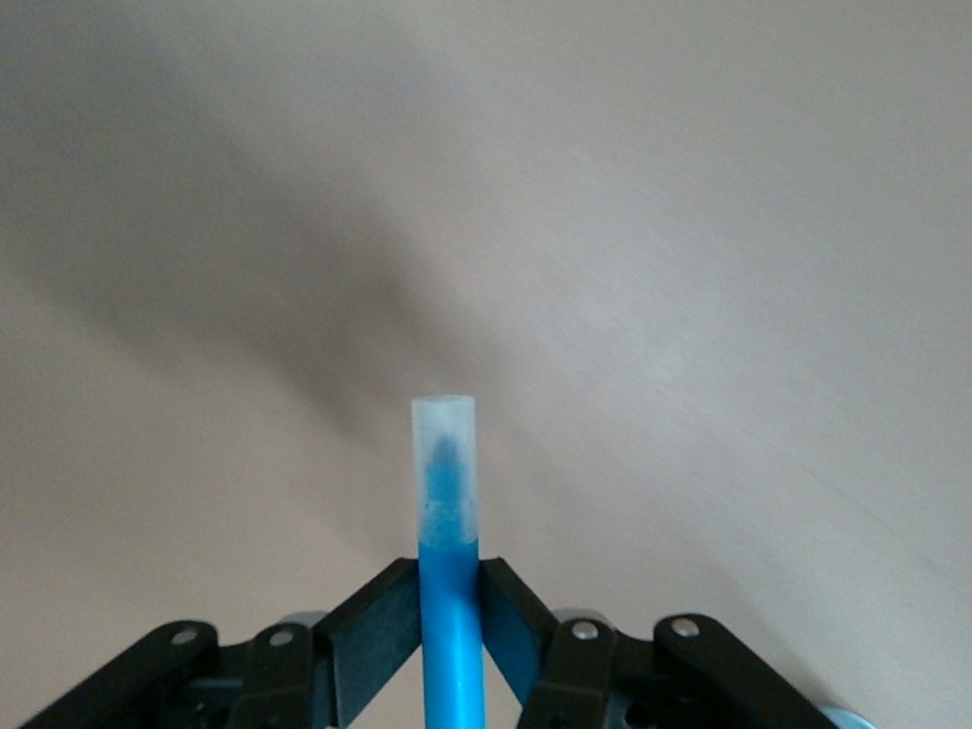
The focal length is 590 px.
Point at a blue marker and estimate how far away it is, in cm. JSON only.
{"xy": [451, 583], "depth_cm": 14.1}
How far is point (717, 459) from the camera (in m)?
0.252
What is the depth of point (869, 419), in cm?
25.0
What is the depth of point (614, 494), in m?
0.255
